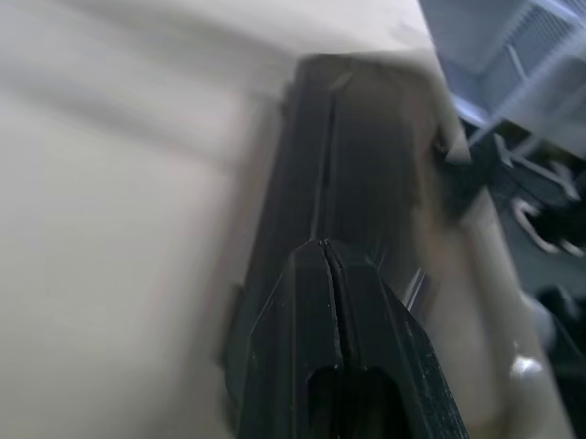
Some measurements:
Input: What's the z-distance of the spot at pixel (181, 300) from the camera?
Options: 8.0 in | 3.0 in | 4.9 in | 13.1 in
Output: 4.9 in
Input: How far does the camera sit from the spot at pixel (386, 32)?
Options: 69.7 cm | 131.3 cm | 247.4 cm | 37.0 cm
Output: 37.0 cm
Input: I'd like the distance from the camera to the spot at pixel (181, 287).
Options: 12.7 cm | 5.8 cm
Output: 12.7 cm
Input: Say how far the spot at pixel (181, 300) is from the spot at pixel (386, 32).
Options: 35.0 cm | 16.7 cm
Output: 35.0 cm
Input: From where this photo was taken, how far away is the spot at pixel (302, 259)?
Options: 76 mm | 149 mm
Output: 76 mm
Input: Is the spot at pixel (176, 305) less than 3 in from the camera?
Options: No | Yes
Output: No
